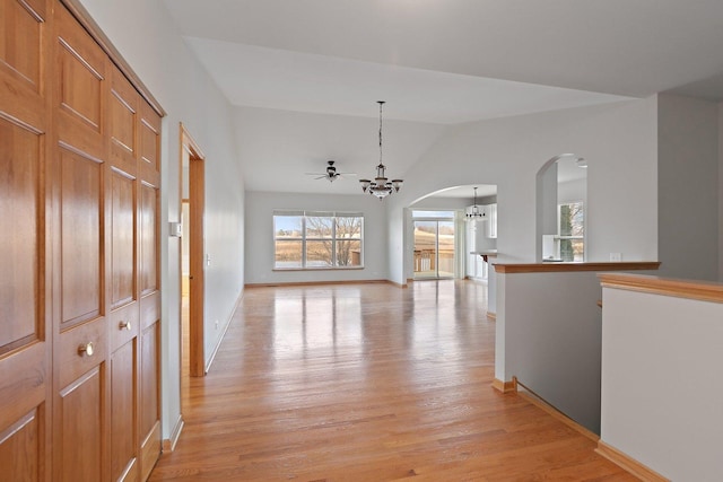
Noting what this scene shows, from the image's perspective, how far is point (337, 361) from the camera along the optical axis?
3.88 m

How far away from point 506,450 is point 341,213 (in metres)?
8.45

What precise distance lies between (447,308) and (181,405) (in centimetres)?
497

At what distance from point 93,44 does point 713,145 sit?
527 centimetres

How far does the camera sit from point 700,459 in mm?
1810

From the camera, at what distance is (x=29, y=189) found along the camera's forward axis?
1.04m

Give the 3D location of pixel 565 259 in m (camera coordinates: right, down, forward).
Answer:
(4.71, 0.42, 8.91)

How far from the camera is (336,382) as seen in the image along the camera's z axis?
10.9 ft

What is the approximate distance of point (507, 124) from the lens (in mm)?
5477

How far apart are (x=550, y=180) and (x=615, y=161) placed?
1541mm

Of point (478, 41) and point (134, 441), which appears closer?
point (134, 441)

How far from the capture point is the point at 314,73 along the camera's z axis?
4172mm

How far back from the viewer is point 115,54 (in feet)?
5.04

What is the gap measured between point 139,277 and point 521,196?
15.7 ft

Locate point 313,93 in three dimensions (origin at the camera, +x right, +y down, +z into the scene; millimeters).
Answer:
(-599, -1845, 4809)

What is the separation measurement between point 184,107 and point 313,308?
15.1 feet

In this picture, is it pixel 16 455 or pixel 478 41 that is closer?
pixel 16 455

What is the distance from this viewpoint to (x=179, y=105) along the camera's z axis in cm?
250

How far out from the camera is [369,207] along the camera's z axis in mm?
10539

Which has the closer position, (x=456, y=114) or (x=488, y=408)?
(x=488, y=408)

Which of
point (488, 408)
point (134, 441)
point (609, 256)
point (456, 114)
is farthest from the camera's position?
point (456, 114)

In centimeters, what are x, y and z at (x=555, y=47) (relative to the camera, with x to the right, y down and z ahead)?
(132, -131, 262)

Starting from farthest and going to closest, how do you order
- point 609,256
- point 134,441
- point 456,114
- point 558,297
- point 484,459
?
point 456,114, point 609,256, point 558,297, point 484,459, point 134,441
